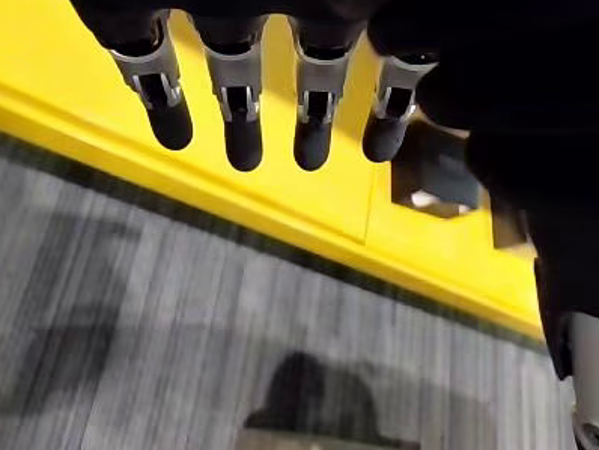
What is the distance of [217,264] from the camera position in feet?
2.144

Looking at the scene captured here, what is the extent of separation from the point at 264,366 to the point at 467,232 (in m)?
0.340

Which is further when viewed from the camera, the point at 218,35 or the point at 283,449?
the point at 283,449

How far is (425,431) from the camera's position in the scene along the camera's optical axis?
0.760m

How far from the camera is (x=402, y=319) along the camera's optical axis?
79.3cm

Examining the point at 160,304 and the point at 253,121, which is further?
the point at 160,304

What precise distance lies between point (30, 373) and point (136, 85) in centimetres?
50.2

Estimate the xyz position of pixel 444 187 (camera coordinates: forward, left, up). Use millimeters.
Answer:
(573, -187, 48)

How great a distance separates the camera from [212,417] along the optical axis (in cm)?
60.1

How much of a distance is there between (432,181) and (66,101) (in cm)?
40.7

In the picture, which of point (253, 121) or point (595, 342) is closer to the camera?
point (595, 342)

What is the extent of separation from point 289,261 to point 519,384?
573 millimetres

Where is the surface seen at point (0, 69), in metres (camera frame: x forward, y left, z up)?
(0.377, 0.235, 0.123)

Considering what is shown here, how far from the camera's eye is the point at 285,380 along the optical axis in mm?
660

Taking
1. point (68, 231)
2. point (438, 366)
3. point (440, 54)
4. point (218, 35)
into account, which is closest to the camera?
point (440, 54)

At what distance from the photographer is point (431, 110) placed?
0.071 m

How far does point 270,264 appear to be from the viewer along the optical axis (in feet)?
2.275

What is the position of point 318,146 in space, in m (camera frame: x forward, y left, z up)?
(0.187, -0.008, 0.032)

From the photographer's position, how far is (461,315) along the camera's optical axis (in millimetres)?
866

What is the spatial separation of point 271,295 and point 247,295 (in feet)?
0.124

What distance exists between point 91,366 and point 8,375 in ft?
0.260

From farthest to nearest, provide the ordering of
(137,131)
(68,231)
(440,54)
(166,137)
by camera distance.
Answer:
1. (68,231)
2. (137,131)
3. (166,137)
4. (440,54)

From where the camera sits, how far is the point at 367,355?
740 millimetres
